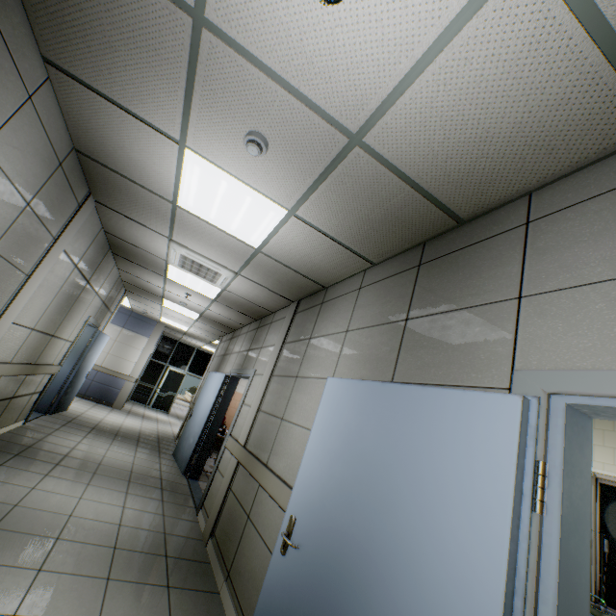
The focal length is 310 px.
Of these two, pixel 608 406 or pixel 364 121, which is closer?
pixel 608 406

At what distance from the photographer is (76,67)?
2.08 meters

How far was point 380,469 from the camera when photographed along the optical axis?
1.69 meters

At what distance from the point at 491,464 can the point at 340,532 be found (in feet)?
3.12

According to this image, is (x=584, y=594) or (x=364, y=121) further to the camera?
(x=364, y=121)

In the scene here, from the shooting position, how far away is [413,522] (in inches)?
55.6

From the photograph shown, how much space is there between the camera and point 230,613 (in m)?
2.57

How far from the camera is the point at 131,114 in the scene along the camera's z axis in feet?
7.62

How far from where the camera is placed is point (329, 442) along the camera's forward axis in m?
2.12

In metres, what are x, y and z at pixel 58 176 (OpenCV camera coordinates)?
(-2.40, -1.26, 2.96)

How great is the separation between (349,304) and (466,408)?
74.1 inches

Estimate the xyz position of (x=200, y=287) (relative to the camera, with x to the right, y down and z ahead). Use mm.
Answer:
(-2014, -388, 5781)

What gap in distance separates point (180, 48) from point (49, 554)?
153 inches

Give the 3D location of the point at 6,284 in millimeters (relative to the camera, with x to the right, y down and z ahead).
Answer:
(-2949, -230, 3010)

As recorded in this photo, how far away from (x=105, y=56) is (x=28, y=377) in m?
4.95

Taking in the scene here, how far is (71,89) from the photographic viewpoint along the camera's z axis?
2.27 meters

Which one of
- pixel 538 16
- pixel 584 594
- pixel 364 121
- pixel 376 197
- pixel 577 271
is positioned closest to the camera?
pixel 584 594

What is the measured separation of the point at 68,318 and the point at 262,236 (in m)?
4.12

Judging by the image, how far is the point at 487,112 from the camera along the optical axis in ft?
4.93

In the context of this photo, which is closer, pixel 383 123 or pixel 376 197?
pixel 383 123

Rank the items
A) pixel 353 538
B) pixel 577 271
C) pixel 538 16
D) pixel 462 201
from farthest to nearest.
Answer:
pixel 462 201 > pixel 353 538 > pixel 577 271 > pixel 538 16

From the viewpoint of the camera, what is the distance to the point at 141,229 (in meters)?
4.21

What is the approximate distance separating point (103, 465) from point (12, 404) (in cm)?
163
